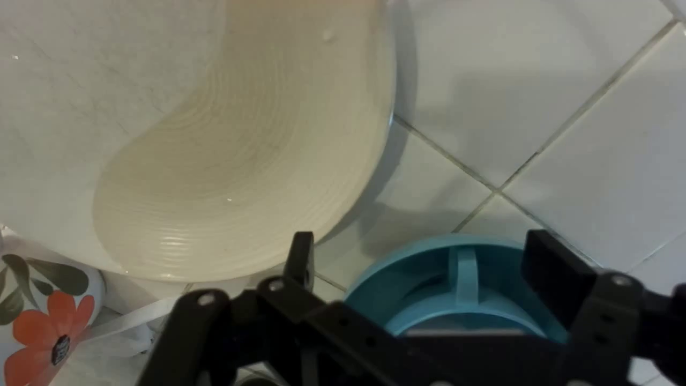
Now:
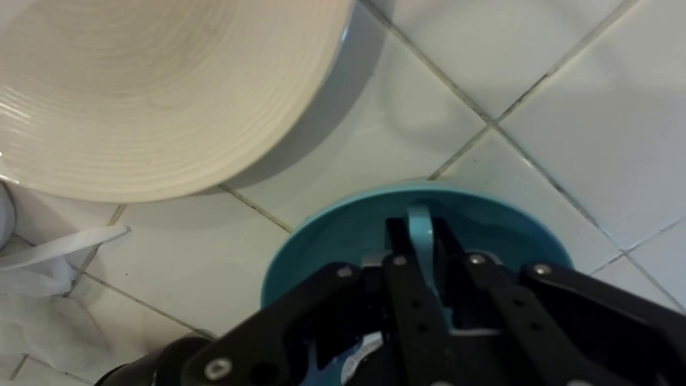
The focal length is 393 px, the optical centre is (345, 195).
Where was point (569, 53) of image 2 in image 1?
[553, 137]
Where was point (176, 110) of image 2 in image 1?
[246, 206]
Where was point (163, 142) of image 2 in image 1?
[238, 232]
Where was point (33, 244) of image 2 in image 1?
[121, 314]
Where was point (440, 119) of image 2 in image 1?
[455, 191]
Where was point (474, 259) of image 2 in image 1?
on the gripper
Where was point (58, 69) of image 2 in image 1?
[152, 183]
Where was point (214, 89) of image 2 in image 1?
[277, 189]
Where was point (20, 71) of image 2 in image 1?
[122, 187]
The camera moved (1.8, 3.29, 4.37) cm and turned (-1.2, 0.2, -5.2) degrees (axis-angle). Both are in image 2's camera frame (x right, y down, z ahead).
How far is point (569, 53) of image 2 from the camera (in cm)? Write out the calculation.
In image 1: (553, 137)
Lens distortion: small
With the camera's turn undone = (553, 137) rotated by (1.2, -0.2, 5.2) degrees = (557, 148)
Disparity in y = 148 - 53 = 95 px
Pixels from centre = 148 - 195 = -47 px
Depth = (focal length · move down - pixels from centre · move ahead) / disparity = (393 · 3.29 - (-47) · 4.37) / 95 = (1292.97 - (-205.39)) / 95 = 1498.36 / 95 = 15.8 cm
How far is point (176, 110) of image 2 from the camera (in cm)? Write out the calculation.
In image 1: (246, 206)
Lens distortion: small
With the camera's turn undone = (246, 206) rotated by (1.2, -0.2, 5.2) degrees = (244, 189)
Disparity in y = 189 - 110 = 79 px
Pixels from centre = 189 - 195 = -6 px
Depth = (focal length · move down - pixels from centre · move ahead) / disparity = (393 · 3.29 - (-6) · 4.37) / 79 = (1292.97 - (-26.22)) / 79 = 1319.19 / 79 = 16.7 cm
